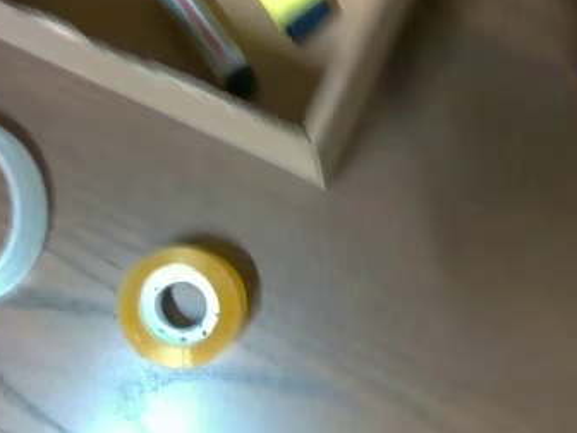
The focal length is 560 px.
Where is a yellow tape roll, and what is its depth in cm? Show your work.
Pixel: (179, 347)
Edge pixels: (137, 350), (226, 261)
Span in the image = sqrt((226 - 137)^2 + (350 - 261)^2) = 126 px
Physical span ≈ 5.7 cm
Depth = focal length * physical span / span in the image = 560 * 5.7 / 126 = 25.3 cm
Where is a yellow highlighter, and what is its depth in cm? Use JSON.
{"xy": [304, 9], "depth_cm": 24.3}
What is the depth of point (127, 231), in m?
0.263
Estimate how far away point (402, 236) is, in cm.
26.2
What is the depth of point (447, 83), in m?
0.257
